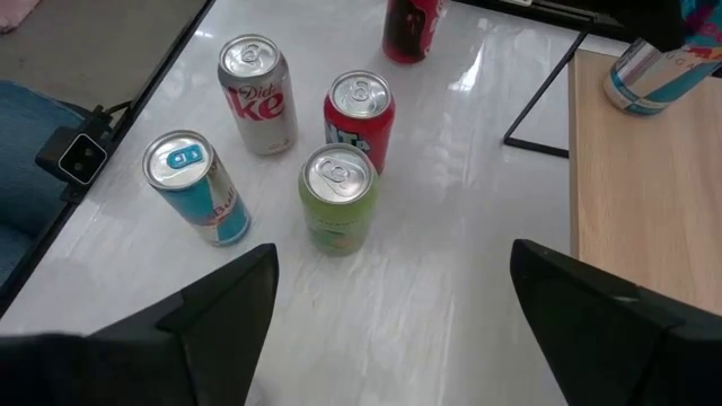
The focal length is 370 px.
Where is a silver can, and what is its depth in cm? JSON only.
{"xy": [257, 95], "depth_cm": 33.6}
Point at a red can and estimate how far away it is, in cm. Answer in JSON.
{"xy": [359, 117], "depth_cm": 31.1}
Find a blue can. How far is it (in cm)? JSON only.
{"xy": [197, 186], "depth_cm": 27.1}
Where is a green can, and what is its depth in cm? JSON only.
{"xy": [340, 196], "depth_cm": 28.1}
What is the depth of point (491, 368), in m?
0.352
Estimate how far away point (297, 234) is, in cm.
39.6
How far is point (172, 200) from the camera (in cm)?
27.8
